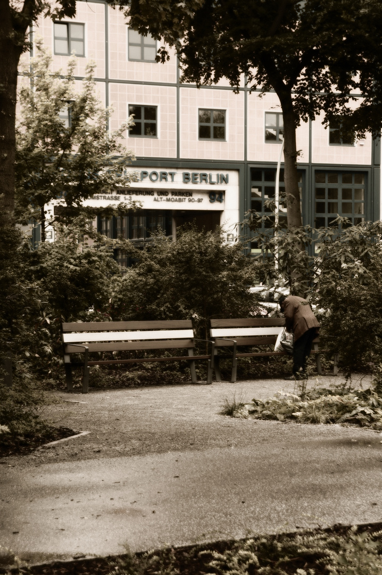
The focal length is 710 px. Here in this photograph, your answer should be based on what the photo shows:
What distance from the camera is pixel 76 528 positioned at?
398 centimetres

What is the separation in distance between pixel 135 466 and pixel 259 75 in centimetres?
1136

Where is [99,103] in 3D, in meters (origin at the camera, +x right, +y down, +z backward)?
(-2.62, -5.29, -20.34)

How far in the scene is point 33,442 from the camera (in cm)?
627

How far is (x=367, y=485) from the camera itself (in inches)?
188

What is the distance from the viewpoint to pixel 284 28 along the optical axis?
1425 centimetres

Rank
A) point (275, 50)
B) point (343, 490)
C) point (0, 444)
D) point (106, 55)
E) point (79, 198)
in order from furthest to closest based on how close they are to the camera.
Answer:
point (106, 55)
point (79, 198)
point (275, 50)
point (0, 444)
point (343, 490)

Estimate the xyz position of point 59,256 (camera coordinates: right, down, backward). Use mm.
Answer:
(-2188, -508, -11781)

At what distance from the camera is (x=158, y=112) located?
3478 centimetres

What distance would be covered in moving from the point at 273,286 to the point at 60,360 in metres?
4.01

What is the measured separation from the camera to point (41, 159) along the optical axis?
18.2 meters

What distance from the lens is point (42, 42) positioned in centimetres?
1998

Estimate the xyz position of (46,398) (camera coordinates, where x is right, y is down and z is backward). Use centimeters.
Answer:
(-140, 107, -686)

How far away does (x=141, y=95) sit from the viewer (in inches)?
1363

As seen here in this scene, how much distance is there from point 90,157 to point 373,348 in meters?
12.9

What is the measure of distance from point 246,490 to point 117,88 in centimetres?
3171

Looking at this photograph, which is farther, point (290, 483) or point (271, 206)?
point (271, 206)

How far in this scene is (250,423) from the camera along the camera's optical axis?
7.11m

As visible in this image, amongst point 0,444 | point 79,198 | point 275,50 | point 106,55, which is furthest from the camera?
point 106,55

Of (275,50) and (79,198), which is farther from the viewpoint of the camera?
(79,198)

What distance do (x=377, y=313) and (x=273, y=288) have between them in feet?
16.7

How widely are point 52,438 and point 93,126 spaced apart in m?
14.5

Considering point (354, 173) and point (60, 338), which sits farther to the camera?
point (354, 173)
